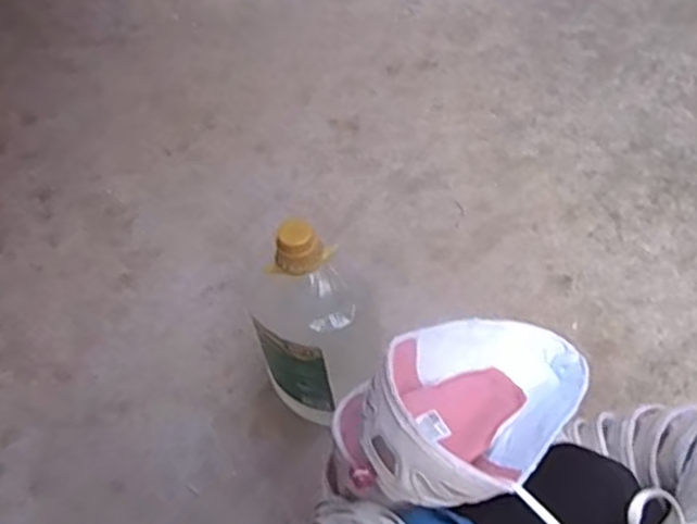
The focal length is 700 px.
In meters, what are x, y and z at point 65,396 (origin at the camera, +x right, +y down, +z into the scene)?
(-0.444, 0.210, 1.103)

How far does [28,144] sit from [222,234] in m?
0.505

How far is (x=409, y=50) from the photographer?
1.545 m

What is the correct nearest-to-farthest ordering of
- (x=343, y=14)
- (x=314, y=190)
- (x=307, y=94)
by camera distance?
(x=314, y=190) → (x=307, y=94) → (x=343, y=14)

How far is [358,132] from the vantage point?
4.628ft

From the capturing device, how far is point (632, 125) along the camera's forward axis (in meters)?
1.359

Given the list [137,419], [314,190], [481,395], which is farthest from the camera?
[314,190]

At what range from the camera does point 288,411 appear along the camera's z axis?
40.25 inches

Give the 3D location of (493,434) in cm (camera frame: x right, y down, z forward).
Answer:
(12.8, 15.2, 62.3)

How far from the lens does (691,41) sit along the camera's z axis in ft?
4.845

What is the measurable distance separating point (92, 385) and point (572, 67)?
1.113 meters

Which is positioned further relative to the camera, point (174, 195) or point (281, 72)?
point (281, 72)

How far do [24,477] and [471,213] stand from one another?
0.824m

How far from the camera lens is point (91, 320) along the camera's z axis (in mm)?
1185

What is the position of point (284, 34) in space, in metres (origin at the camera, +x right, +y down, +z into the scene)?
(-0.147, -0.526, 1.626)

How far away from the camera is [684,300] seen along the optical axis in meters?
1.099

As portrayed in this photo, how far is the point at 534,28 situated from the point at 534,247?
0.630 m

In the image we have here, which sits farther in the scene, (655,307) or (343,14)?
(343,14)

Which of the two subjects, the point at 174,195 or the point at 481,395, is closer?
the point at 481,395

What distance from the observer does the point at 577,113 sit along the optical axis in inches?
54.53

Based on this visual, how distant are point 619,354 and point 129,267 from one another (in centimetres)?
82.7

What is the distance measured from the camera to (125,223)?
131.2 centimetres

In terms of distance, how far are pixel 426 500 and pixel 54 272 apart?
92.8 centimetres
